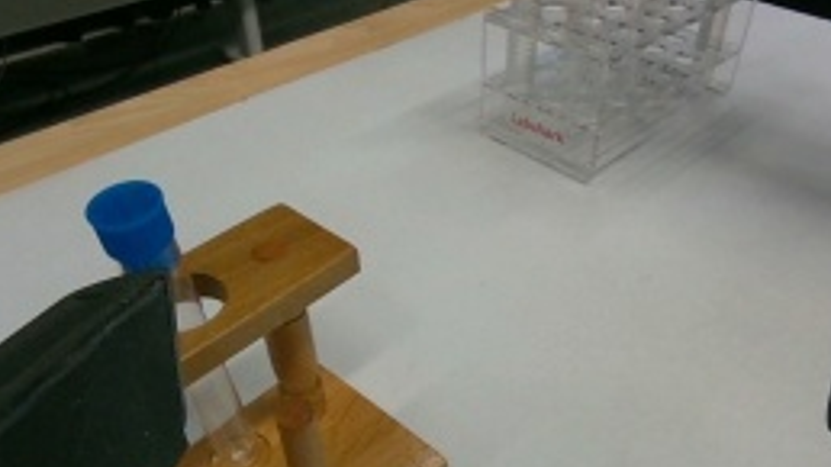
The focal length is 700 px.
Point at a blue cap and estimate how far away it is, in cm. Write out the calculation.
Location: (127, 210)
Opposite edges: (100, 239), (167, 217)
Apparent size = sqrt((167 - 100)**2 + (239 - 217)**2) = 71 px
True size ~ 1.4 cm
Depth = focal length * true size / apparent size = 700 * 1.4 / 71 = 13.8 cm
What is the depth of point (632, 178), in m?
0.38
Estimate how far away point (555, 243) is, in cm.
33.8
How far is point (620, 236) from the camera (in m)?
0.34
